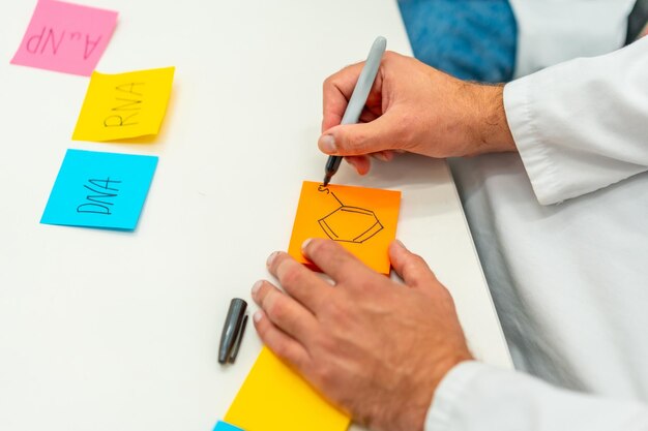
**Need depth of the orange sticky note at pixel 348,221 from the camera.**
approximately 0.652m

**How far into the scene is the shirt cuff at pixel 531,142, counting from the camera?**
approximately 0.678m

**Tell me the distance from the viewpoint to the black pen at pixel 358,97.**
approximately 0.684m

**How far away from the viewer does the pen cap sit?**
approximately 0.596m

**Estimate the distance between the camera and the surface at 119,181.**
approximately 0.676m

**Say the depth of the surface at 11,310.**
approximately 0.612m

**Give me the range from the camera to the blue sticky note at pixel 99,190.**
approximately 0.670m

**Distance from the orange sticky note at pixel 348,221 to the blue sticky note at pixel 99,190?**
approximately 0.197m

